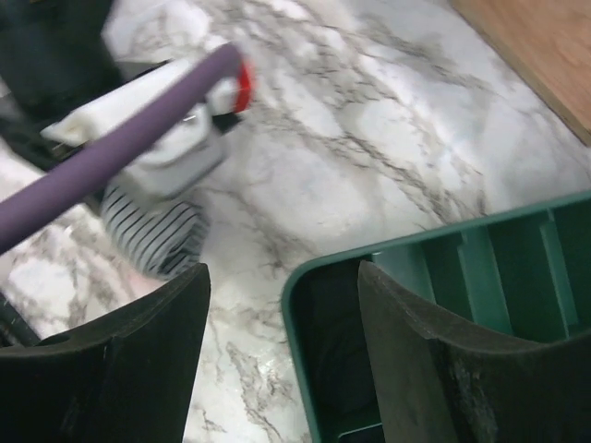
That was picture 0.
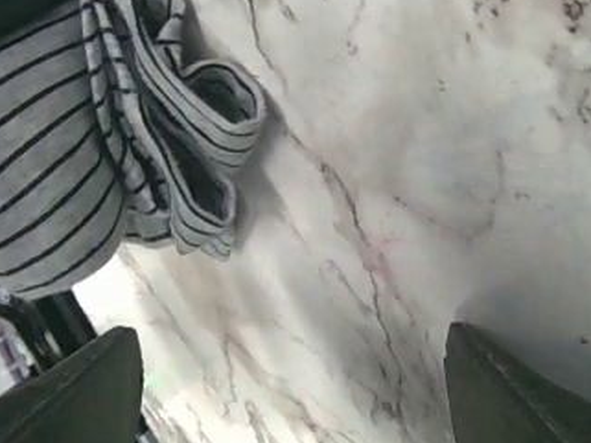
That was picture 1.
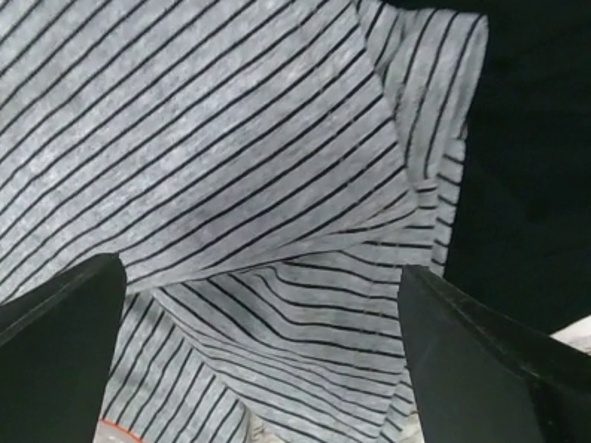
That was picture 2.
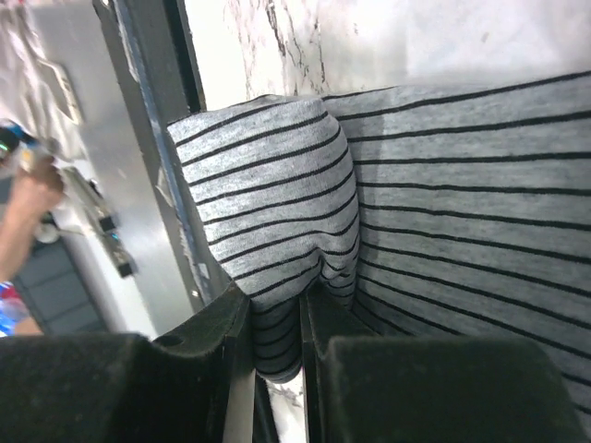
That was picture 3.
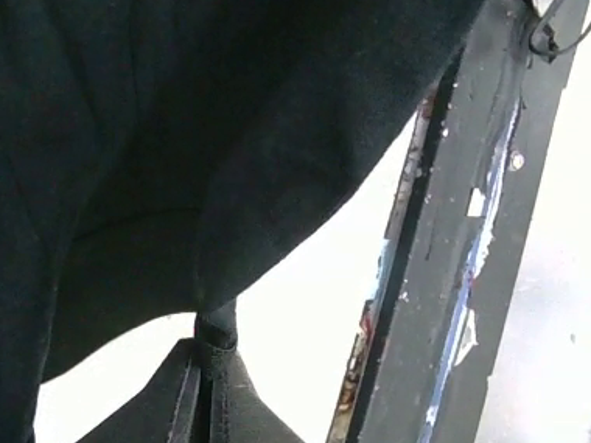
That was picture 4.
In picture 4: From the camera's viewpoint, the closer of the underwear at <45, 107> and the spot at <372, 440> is the underwear at <45, 107>.
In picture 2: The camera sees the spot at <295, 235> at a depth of 0.173 m.
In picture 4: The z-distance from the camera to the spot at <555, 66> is 0.420 m.
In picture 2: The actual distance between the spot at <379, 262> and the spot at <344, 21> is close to 0.070 m.
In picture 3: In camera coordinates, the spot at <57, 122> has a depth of 0.895 m.
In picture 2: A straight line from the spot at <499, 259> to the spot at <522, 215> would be 0.016 m long.
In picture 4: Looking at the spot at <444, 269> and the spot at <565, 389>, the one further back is the spot at <565, 389>.
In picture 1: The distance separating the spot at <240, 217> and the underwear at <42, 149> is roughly 0.052 m.
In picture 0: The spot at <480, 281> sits 0.307 m from the camera.
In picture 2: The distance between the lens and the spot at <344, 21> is 0.151 m.
